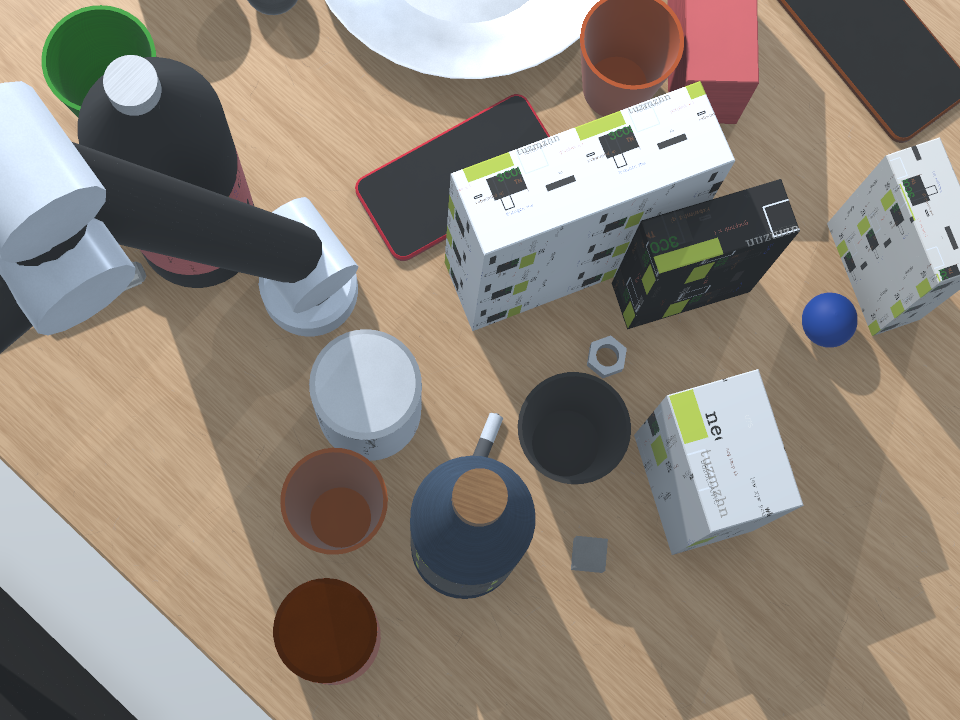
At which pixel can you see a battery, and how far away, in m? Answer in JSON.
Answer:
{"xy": [488, 435], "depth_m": 1.238}

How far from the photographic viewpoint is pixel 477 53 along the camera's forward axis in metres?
1.289

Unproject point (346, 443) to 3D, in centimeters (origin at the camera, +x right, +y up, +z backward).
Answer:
(-9.0, -5.6, -117.1)

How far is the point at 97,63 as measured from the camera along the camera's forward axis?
125.1 cm

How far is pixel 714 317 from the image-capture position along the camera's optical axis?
1.272 m

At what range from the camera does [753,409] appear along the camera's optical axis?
1.090 metres

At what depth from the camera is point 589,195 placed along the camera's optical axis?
1.057 metres

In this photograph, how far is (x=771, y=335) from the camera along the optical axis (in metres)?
1.271

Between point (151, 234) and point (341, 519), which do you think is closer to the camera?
point (151, 234)

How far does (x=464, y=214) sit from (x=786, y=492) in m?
0.264

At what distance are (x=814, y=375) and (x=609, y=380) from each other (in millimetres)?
150

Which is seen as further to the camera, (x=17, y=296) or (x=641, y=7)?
(x=641, y=7)

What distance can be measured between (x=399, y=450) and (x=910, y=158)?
404 millimetres

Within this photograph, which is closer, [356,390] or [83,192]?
[83,192]

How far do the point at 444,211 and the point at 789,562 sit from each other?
1.164ft

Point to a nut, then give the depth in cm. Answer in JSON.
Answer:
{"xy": [612, 346], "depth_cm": 125.5}

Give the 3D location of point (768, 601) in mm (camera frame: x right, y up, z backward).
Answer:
(205, -171, -1233)

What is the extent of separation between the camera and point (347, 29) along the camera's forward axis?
1.279m

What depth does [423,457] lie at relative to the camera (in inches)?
48.98
